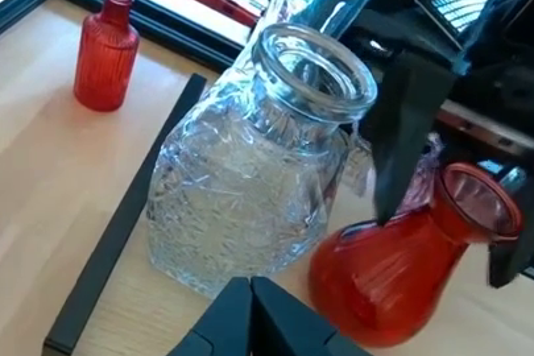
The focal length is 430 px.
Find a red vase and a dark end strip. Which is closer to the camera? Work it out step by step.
Red vase: at (107, 36), depth ≈ 43.3 cm
Dark end strip: at (73, 318), depth ≈ 16.2 cm
Depths: 16.2 < 43.3
Closer: dark end strip
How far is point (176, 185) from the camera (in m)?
0.172
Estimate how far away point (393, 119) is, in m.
0.203
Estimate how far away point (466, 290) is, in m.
0.304
